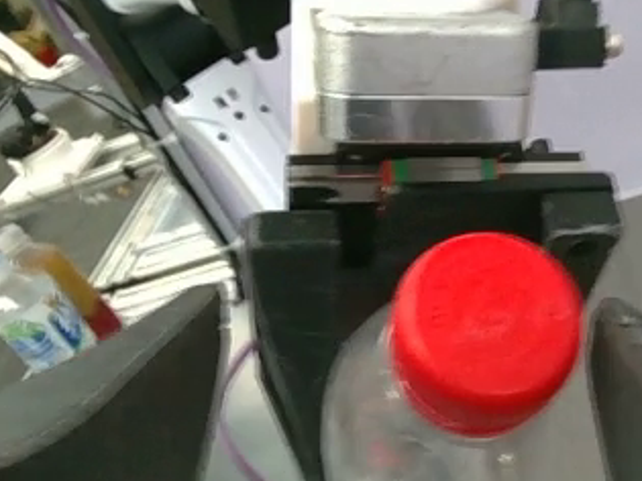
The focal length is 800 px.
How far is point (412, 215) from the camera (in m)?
0.204
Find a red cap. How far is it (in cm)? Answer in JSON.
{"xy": [486, 302], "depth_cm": 13.0}
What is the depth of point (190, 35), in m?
0.507
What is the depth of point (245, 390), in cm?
77.4
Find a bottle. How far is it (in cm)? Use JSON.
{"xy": [441, 388], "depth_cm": 12.4}
